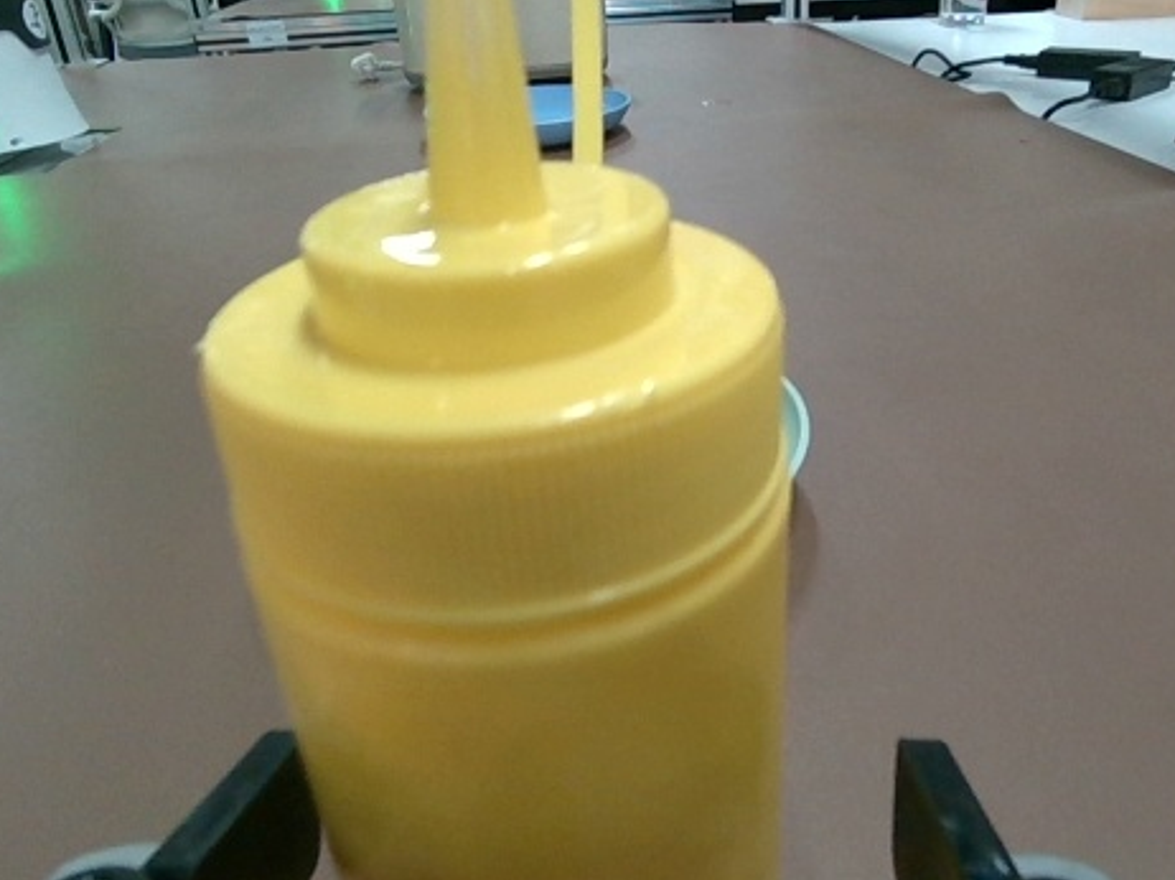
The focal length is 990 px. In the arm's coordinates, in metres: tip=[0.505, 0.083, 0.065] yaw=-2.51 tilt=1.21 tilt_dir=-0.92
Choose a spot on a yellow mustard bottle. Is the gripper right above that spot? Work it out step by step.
Yellow mustard bottle: pixel (497, 410)
Where the gripper would land: (615, 759)
Offset right in the image: about -0.001 m
Offset up in the image: about -0.044 m, ignoring height (the point only appears above the landing spot because of the viewpoint)
Image right, in the arm's axes = (cos(yaw), sin(yaw)) = (cos(-2.51), sin(-2.51)) = (-0.807, -0.590)
Image up, in the arm's axes = (-sin(yaw), cos(yaw)) = (0.590, -0.807)
Move = offset right * image right + offset up * image up = -0.001 * (-0.807, -0.590) + (-0.044) * (0.590, -0.807) = (-0.025, 0.036) m
Target = tip + move = (0.505, 0.083) + (-0.025, 0.036) = (0.480, 0.119) m
Length of the move = sqrt((-0.025)^2 + 0.036^2) = 0.044 m
Lined up (within 0.02 m)? 0.044 >= 0.02, so no
